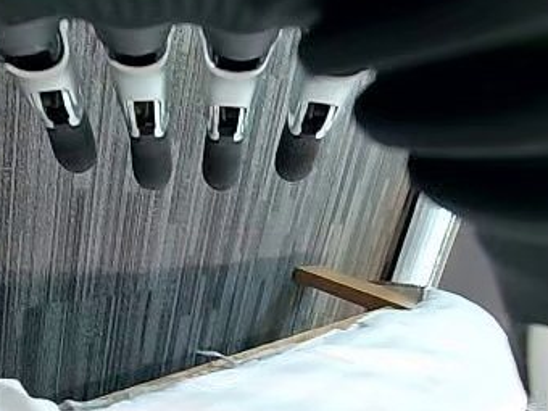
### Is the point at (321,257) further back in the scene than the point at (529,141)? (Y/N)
Y

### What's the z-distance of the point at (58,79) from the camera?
I'd say 13.0 cm.

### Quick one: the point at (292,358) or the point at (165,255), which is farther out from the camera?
The point at (165,255) is deeper.

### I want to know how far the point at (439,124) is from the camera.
I'd say 7.3 cm.

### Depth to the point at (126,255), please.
Roughly 90.8 cm from the viewpoint.

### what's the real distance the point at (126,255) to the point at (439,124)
I'd say 89.1 cm.

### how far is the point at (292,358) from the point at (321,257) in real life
Roughly 81.7 cm in a straight line.

